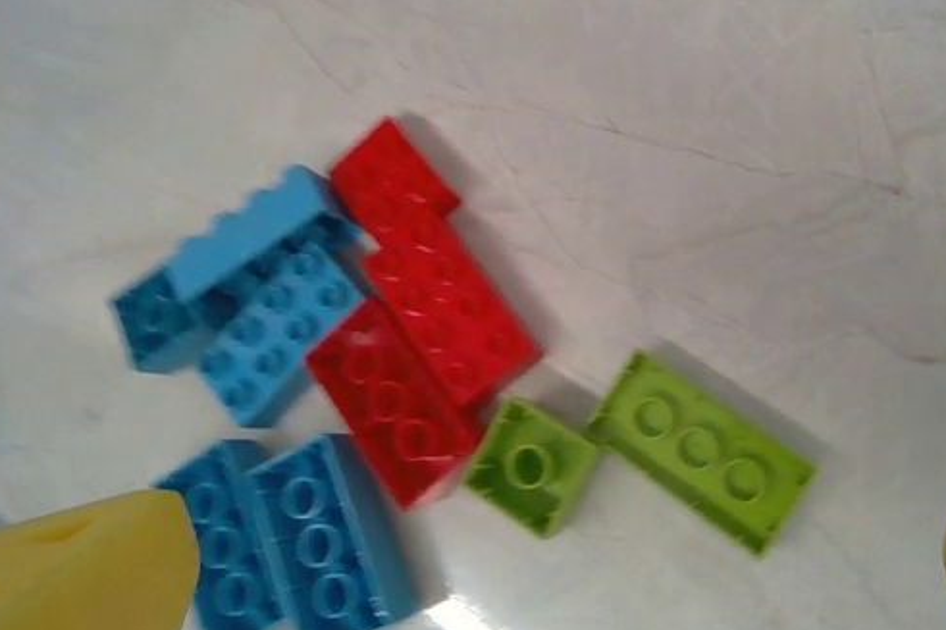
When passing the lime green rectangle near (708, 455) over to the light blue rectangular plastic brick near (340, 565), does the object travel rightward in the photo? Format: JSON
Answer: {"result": "no"}
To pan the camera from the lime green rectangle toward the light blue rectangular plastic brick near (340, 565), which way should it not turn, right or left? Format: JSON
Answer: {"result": "right"}
